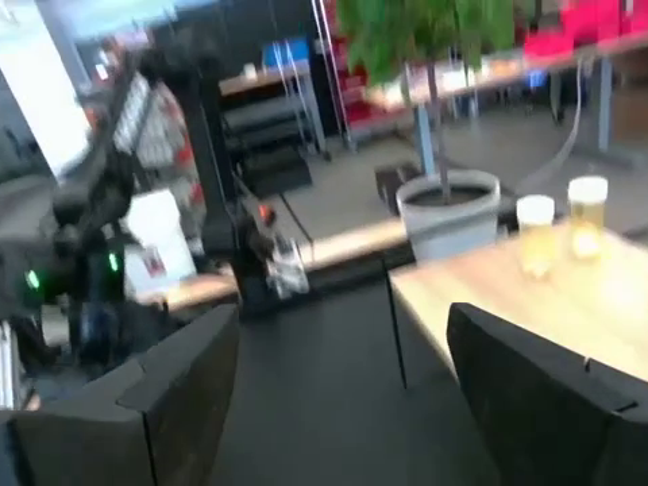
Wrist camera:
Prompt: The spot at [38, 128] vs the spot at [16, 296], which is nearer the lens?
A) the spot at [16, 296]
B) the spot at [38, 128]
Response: A)

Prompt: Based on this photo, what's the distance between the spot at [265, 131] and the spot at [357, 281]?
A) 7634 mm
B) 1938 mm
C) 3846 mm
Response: C)

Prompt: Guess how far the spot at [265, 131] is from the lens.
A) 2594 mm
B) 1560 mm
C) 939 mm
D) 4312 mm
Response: D)

